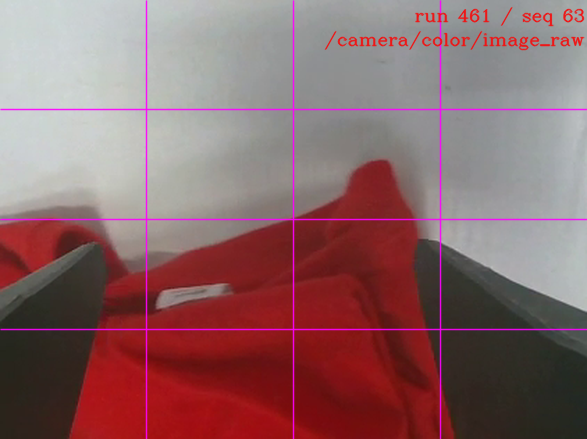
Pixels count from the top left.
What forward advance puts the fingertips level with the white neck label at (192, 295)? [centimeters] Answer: 1.4
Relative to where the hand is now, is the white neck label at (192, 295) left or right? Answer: left
